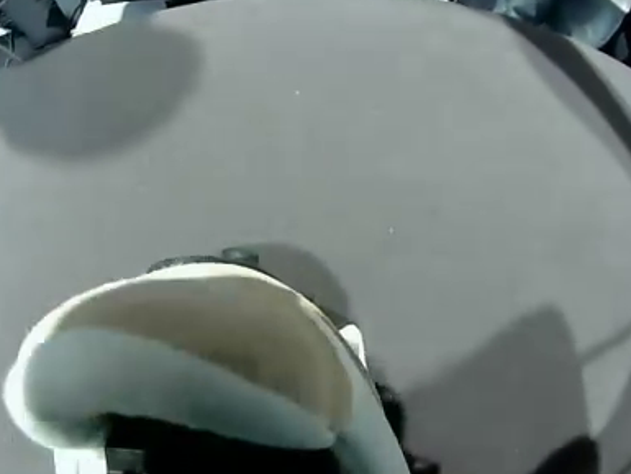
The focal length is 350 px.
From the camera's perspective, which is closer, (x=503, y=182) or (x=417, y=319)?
(x=417, y=319)

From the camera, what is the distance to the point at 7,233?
0.473 feet

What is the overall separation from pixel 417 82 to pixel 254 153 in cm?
11.7

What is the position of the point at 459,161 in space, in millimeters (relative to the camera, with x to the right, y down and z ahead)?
(84, -43, 183)

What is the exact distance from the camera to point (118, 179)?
16.1 cm

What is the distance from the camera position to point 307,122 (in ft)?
0.597

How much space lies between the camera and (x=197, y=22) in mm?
212

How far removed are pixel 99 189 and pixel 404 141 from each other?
0.168 metres

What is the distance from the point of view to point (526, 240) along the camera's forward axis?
17.1cm

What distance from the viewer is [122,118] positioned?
17.6 centimetres

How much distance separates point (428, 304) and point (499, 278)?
4.5 centimetres

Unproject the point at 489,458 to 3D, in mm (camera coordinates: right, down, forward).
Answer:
(94, 102, 130)

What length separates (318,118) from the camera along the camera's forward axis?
0.602 feet

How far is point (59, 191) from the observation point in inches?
6.16

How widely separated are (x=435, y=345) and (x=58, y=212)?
0.205 meters

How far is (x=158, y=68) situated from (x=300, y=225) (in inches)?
5.70

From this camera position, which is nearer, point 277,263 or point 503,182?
point 277,263

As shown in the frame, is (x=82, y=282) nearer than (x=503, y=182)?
Yes

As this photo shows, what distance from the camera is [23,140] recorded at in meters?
0.168

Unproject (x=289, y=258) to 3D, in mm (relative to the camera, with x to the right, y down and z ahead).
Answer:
(-12, 9, 155)

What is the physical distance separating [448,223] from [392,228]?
3.2 centimetres
